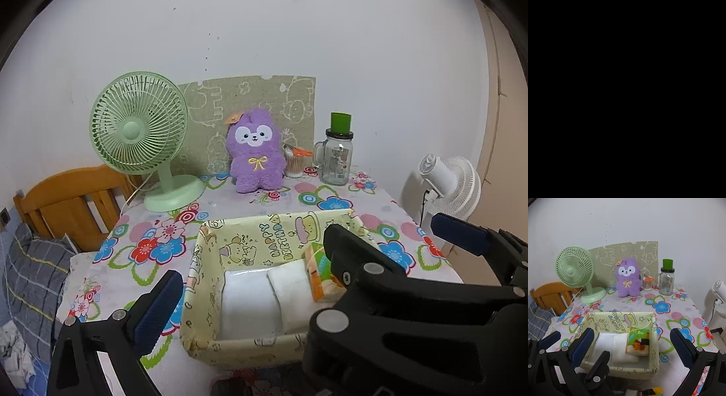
nearer of the fuzzy purple plush @ (628, 278) and the soft-sided yellow fabric bin @ (617, 319)	the soft-sided yellow fabric bin
dist the soft-sided yellow fabric bin @ (617, 319) to the fuzzy purple plush @ (628, 278)	27 cm
the colourful tissue pack @ (637, 340) depth value	21 cm
measured depth of the green fan @ (574, 271)	37 cm
the counter @ (670, 304) z-depth	40 cm
lens-to-spot at (662, 240) distance	45 cm
